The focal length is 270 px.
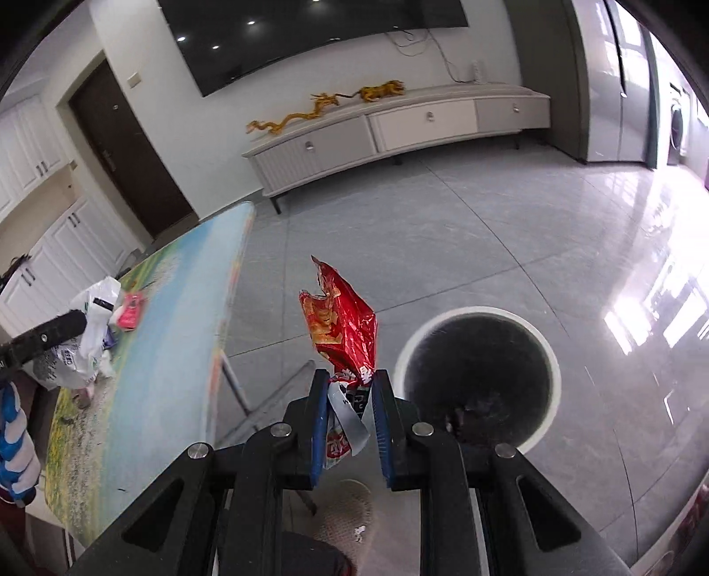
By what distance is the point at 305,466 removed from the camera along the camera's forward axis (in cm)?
6.6

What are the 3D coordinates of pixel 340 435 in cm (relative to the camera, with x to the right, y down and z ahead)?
(-0.4, 5.5, 10.9)

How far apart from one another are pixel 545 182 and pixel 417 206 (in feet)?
2.296

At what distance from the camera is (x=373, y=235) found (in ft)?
3.423

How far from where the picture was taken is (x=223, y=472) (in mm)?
62

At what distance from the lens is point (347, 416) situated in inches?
4.27

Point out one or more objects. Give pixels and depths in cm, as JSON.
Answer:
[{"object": "bin", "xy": [477, 377], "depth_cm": 48.9}, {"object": "crinkled red snack wrapper", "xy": [341, 328], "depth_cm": 12.2}]

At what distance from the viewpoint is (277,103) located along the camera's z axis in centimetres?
116.2

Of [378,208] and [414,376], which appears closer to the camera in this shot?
[414,376]

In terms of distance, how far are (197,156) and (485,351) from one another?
179.7cm

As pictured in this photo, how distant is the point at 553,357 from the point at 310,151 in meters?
1.313

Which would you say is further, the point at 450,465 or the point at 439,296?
the point at 439,296

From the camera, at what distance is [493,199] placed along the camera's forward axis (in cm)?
98.7

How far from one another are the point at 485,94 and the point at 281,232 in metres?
1.362

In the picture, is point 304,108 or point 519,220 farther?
point 304,108

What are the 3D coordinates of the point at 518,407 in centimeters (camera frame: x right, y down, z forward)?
(30.6, 18.0, 40.4)

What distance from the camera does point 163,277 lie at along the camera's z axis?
1.279 ft

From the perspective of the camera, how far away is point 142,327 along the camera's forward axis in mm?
318
